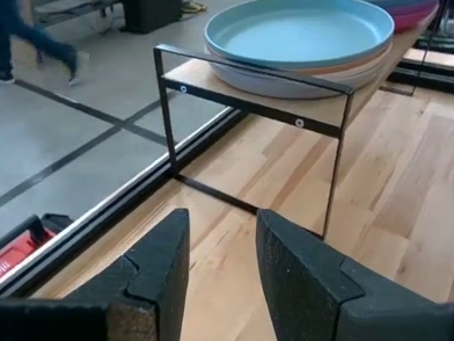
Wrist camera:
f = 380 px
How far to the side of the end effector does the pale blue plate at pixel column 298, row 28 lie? That's 10.5 centimetres to the right.
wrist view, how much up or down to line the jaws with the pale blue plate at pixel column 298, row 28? Shift 5.2 centimetres up to line up.
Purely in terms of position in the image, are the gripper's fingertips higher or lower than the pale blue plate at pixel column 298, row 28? The gripper's fingertips are lower in the image.
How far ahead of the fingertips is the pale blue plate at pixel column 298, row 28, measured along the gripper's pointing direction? Around 34.6 centimetres forward.
